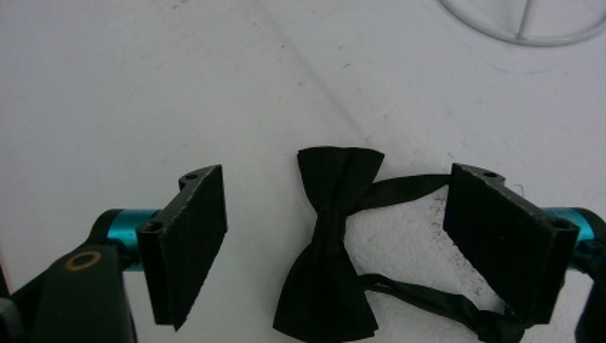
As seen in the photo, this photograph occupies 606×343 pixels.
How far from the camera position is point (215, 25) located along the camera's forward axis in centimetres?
21.3

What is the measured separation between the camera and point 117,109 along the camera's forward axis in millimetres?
193

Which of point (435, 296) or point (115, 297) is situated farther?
point (435, 296)

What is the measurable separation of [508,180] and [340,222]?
0.336ft

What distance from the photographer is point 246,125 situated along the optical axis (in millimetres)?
188

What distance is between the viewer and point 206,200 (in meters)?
0.09

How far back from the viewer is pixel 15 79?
0.20 m

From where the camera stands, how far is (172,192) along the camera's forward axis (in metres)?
0.17

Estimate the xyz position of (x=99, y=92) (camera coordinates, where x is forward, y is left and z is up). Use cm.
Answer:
(19.7, 13.0, 5.0)

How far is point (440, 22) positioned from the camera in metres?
0.21

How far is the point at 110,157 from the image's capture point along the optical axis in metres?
0.18

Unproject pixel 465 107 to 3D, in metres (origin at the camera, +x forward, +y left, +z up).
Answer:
(0.190, -0.100, 0.039)

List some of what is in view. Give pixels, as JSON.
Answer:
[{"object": "black bow tie", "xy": [330, 246]}]

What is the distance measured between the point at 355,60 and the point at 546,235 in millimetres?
163

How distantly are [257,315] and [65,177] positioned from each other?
13.6 centimetres

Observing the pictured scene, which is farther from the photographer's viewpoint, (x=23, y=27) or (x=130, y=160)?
(x=23, y=27)

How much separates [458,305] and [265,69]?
0.17m

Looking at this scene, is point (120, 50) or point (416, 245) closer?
point (416, 245)
